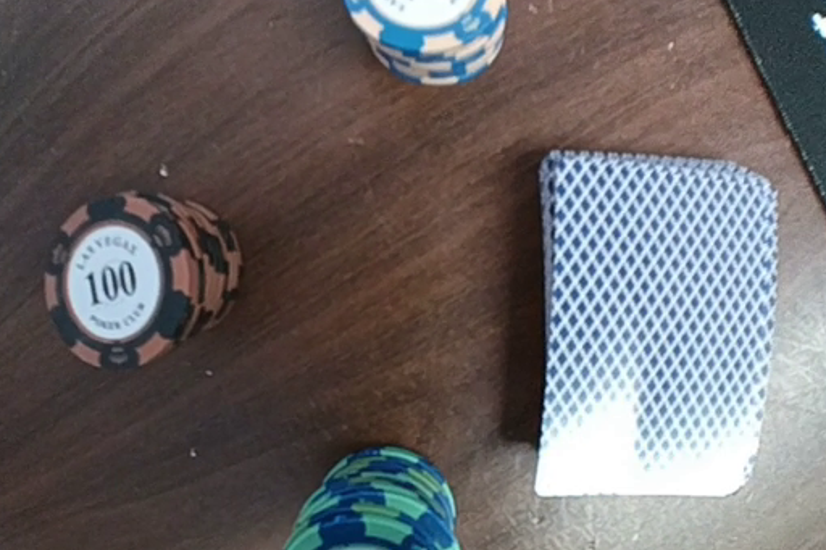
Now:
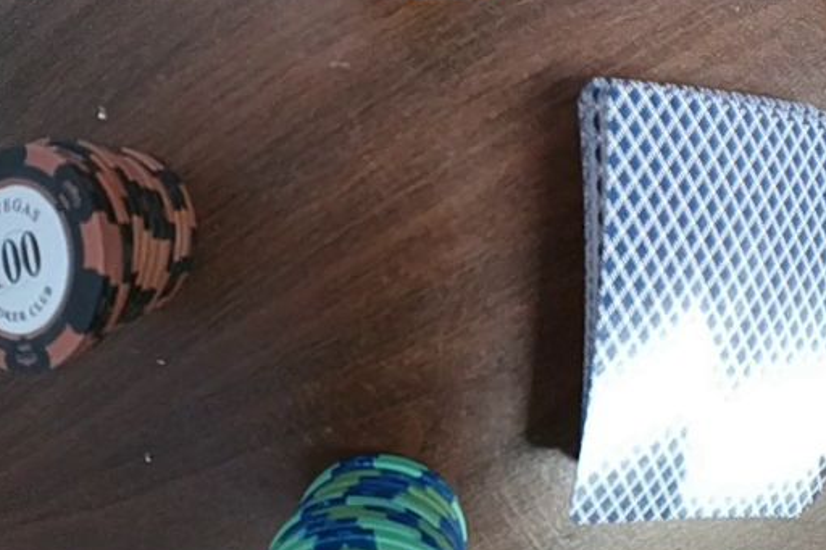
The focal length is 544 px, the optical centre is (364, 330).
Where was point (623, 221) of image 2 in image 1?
[568, 261]
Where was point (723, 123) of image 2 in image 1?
[648, 183]
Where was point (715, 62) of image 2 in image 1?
[652, 131]
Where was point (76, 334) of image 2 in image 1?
[163, 339]
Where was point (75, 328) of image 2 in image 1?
[162, 334]
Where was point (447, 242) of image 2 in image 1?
[438, 280]
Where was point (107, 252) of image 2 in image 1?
[190, 279]
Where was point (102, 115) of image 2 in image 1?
[164, 172]
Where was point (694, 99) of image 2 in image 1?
[624, 166]
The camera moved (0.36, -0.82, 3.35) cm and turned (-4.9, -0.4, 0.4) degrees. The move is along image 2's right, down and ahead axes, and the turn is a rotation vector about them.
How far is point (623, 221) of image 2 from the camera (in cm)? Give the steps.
In image 1: (568, 261)
Lens distortion: too large to triangulate
Depth by eye ~ 8.8 cm
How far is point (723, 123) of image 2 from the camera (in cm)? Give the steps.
In image 1: (648, 183)
Lens distortion: too large to triangulate
Depth by eye ~ 8.3 cm
